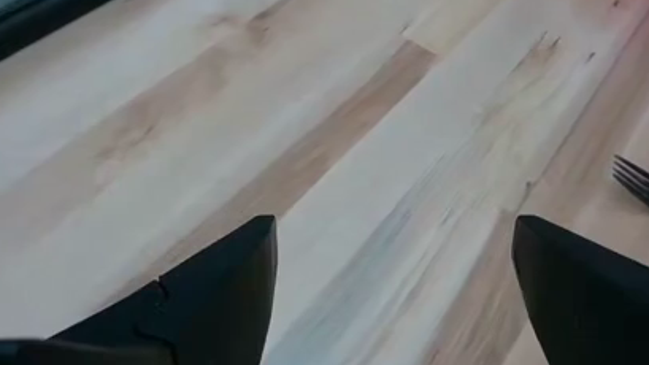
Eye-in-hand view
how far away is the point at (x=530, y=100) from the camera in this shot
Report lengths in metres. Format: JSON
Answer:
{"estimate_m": 0.332}
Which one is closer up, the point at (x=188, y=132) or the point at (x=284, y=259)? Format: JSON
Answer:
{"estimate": "point at (x=284, y=259)"}
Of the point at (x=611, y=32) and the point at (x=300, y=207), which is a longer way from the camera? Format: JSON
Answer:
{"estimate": "point at (x=611, y=32)"}
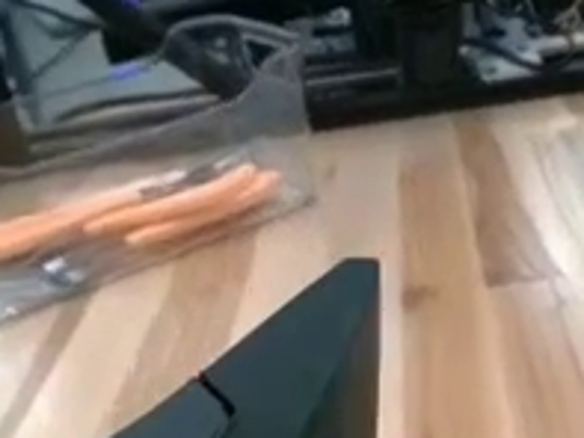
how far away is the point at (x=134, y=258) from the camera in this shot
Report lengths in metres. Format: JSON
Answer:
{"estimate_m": 0.529}
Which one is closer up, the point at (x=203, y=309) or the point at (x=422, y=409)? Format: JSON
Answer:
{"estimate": "point at (x=422, y=409)"}
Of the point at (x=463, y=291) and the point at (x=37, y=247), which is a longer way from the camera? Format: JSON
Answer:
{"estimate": "point at (x=37, y=247)"}
